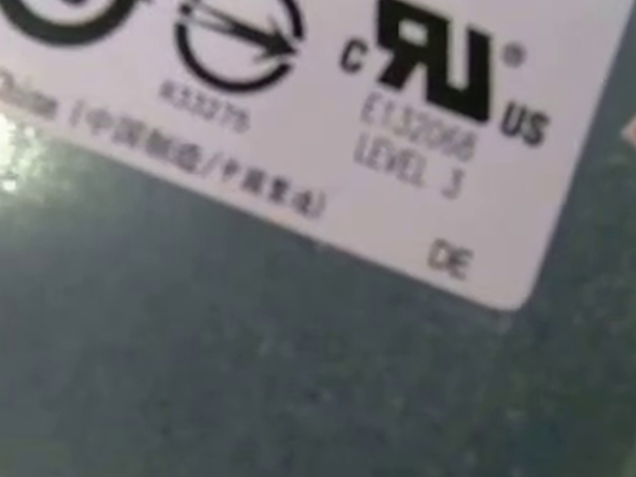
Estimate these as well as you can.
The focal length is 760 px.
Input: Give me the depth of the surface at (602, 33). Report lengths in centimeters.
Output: Around 3.7 cm
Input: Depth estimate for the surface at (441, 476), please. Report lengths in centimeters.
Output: Around 3.5 cm
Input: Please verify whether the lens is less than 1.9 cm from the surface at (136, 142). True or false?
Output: False
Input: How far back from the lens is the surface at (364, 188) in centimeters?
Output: Around 3.5 cm
